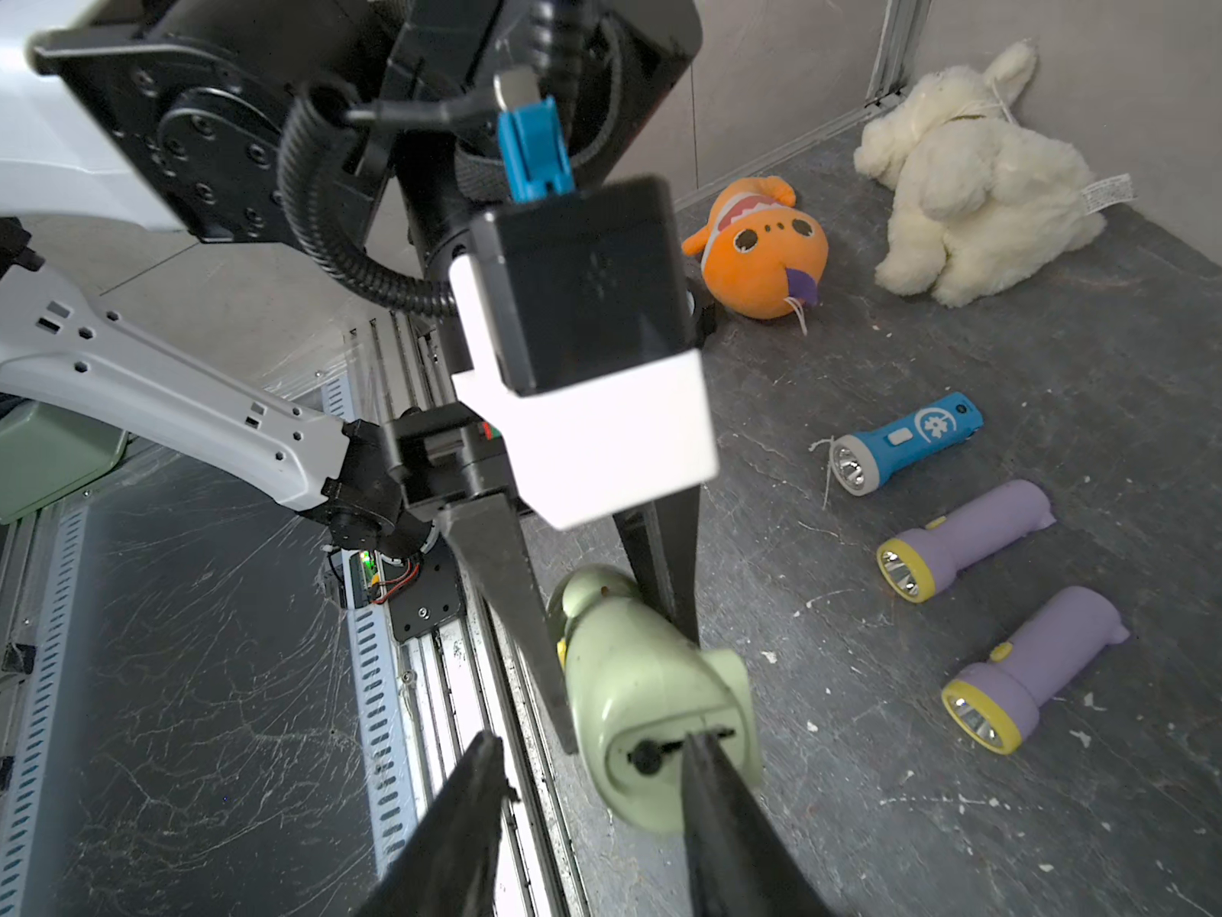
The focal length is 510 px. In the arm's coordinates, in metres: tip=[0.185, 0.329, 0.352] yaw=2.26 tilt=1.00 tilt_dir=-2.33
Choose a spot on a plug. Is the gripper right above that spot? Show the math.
Plug: at (646, 759)
Spot straight below the gripper: (615, 755)
Gap right in the picture ≈ 0.006 m
Gap up in the picture ≈ -0.001 m
Picture right, in the arm's axes = (cos(yaw), sin(yaw)) = (cos(2.26), sin(2.26)) = (-0.636, 0.772)
Picture up, in the arm's axes = (-sin(yaw), cos(yaw)) = (-0.772, -0.636)
Move = gap right × picture right + gap up × picture up = 0.006 × (-0.636, 0.772) + (-0.001) × (-0.772, -0.636) = (-0.003, 0.005) m
Target = tip + move = (0.185, 0.329) + (-0.003, 0.005) = (0.182, 0.334) m
Length of the move = √((-0.003)² + 0.005²) = 0.006 m
Lined up (within 0.02 m)? 0.006 < 0.02, so yes
